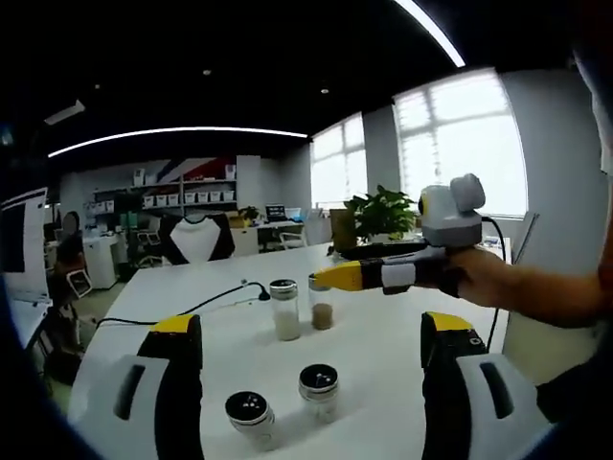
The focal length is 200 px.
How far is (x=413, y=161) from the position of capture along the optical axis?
2365mm

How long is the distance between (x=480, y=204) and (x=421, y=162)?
101.56 inches

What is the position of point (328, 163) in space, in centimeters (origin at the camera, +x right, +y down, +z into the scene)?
(30.9, -131.2, 394.5)

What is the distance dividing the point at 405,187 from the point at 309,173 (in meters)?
2.475

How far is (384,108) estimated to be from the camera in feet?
8.283

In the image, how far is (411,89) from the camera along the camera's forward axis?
2068 mm

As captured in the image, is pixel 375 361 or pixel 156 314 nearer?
pixel 375 361

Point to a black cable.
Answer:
(220, 294)

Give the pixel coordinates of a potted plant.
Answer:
[383, 213]

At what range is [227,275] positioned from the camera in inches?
30.41

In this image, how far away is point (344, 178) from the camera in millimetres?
3588

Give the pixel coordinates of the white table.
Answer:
[383,355]

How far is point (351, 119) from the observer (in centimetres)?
323.2

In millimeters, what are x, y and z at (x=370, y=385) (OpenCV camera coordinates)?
(88, 242, 230)

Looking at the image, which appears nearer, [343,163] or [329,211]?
[329,211]

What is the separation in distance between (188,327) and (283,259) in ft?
3.222

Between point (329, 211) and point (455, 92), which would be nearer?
point (329, 211)

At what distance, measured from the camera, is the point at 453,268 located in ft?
0.544

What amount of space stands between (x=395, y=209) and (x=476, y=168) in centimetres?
168.9

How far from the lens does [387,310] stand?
0.463 m
